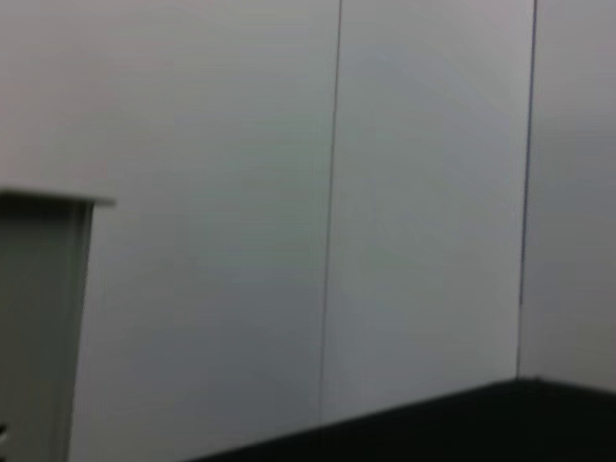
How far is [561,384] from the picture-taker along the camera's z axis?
0.837m

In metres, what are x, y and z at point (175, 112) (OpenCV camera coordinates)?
(-0.100, -0.090, 0.486)

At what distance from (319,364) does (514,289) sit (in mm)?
373

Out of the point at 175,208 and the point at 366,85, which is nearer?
the point at 175,208

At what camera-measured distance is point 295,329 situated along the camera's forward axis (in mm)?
575

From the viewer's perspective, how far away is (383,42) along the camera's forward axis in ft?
2.184

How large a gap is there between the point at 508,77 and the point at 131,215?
584 millimetres

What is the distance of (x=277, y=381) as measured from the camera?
56.0 cm

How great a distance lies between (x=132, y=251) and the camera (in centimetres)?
46.2

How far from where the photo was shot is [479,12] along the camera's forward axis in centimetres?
79.9

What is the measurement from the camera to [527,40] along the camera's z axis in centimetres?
88.6

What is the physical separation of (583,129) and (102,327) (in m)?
0.672

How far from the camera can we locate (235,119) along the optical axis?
0.527 metres

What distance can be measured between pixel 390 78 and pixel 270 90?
0.175 meters

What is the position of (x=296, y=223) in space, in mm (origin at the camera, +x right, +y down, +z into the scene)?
(-10, -7, 576)

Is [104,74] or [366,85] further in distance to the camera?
[366,85]

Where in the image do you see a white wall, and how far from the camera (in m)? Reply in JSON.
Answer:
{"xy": [289, 135], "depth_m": 0.569}

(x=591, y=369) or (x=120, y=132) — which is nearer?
(x=120, y=132)
